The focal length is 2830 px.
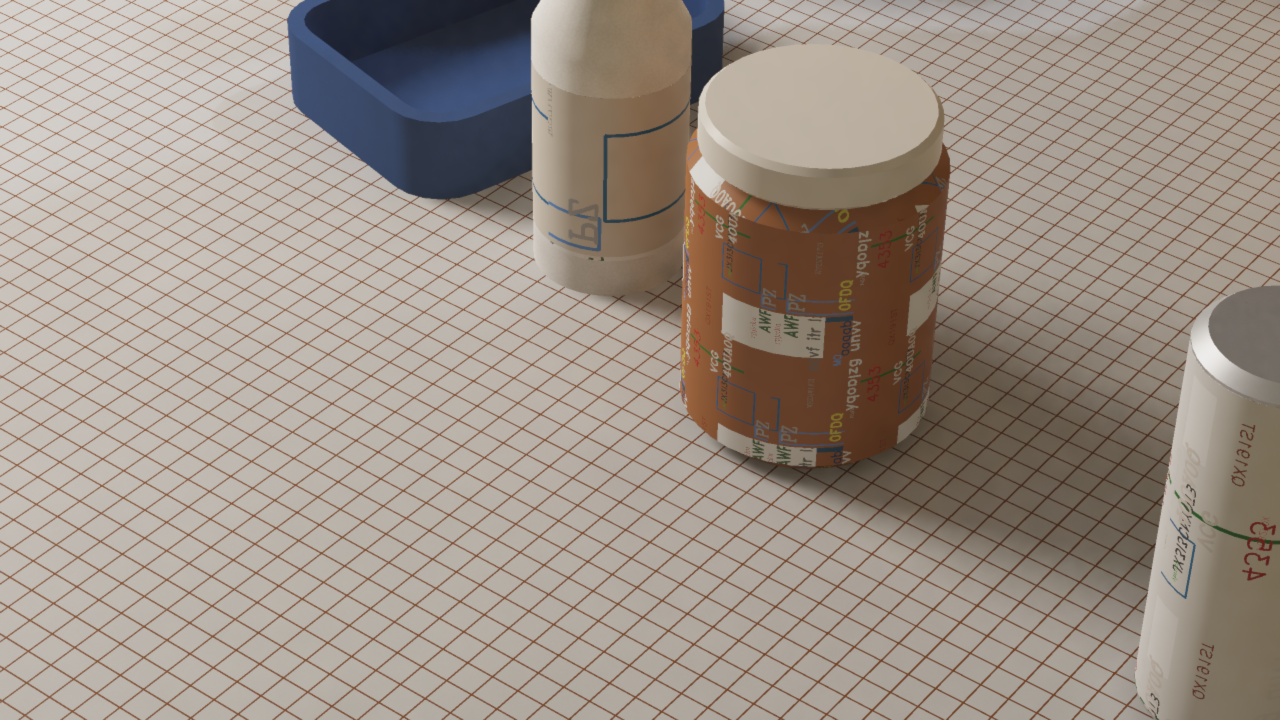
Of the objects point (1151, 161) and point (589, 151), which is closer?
point (589, 151)

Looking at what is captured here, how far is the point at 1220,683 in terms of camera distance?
31.37 inches

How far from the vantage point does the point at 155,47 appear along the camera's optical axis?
112.0 centimetres

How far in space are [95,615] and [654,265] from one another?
0.24m

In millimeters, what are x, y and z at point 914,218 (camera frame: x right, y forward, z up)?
(84, 863, 43)

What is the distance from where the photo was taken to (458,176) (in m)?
1.03

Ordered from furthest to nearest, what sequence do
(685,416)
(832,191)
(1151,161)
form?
1. (1151,161)
2. (685,416)
3. (832,191)

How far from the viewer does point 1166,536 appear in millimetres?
790

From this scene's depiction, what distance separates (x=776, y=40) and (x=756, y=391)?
274 millimetres

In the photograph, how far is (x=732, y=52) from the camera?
1.12 meters

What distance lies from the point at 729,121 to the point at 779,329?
0.219ft

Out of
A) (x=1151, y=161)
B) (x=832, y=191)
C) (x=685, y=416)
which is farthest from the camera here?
(x=1151, y=161)

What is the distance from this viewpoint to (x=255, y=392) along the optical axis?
0.94 metres

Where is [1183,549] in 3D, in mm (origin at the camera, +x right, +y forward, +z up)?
(150, 782, -52)

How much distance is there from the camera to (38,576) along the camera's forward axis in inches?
34.25

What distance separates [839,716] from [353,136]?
339mm

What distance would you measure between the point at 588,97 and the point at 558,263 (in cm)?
7.3

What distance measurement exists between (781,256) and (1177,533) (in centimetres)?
15.4

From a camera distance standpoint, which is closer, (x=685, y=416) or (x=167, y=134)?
(x=685, y=416)

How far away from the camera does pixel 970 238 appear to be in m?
1.02

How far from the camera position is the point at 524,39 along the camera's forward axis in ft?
3.68

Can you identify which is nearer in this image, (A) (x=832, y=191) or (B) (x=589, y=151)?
(A) (x=832, y=191)

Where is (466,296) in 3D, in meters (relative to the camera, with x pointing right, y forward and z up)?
(-0.061, 0.989, 0.022)
